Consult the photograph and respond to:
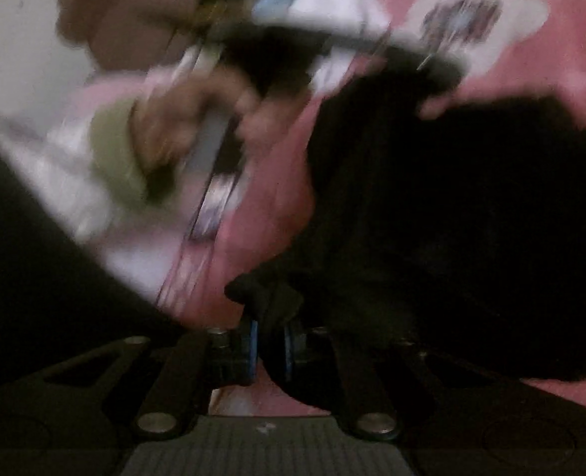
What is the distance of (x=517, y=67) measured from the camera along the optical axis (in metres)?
0.29

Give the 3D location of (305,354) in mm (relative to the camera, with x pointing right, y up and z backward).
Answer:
(3, -31, -96)

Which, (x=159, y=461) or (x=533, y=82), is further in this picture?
(x=533, y=82)

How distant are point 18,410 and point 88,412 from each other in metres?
0.01

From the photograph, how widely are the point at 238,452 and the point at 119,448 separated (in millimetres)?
20

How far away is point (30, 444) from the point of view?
0.04m

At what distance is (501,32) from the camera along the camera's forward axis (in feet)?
1.09

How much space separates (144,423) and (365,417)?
3.9cm

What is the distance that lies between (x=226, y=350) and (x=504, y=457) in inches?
2.83

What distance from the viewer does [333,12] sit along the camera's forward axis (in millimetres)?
495

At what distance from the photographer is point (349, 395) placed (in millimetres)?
68

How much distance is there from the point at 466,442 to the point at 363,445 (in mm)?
18

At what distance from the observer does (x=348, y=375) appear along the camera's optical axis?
0.249ft

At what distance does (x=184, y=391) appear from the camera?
0.220 ft

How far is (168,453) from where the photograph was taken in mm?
49

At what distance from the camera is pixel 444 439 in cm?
5.3

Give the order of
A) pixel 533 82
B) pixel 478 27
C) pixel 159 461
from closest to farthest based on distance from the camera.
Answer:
pixel 159 461 → pixel 533 82 → pixel 478 27

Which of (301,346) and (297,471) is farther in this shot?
(301,346)

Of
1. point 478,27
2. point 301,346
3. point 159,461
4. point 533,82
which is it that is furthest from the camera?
point 478,27

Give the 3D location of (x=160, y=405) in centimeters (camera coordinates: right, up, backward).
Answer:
(-2.4, -3.1, -6.1)

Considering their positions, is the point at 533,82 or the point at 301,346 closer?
the point at 301,346

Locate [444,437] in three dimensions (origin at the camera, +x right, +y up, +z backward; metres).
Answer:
(0.027, -0.034, -0.053)

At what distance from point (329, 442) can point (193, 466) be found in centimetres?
2.2
